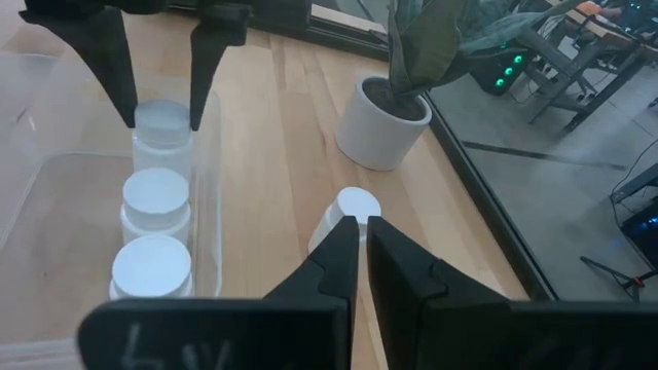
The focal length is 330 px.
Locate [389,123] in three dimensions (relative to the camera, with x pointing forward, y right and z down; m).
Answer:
(0.351, 0.064, -0.065)

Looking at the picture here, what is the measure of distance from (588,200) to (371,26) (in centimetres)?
282.1

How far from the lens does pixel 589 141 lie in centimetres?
350.1

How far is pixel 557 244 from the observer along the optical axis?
2109 millimetres

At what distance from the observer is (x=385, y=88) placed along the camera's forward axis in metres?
0.386

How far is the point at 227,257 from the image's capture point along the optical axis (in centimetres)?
25.9

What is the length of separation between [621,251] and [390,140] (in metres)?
2.808

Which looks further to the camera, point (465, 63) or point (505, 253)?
point (505, 253)

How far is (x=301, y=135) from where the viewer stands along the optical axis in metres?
0.394

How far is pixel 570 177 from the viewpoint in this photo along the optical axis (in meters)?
2.807

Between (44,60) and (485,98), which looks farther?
(485,98)

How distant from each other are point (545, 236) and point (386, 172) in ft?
7.195

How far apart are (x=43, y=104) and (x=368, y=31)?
0.547m

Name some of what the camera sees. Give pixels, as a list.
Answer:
- loose bottle (349, 210)

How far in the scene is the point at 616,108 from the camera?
380.8cm

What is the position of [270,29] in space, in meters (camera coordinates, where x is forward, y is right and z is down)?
(0.547, -0.094, -0.257)

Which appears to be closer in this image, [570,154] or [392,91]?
[392,91]

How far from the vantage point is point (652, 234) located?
2308 mm
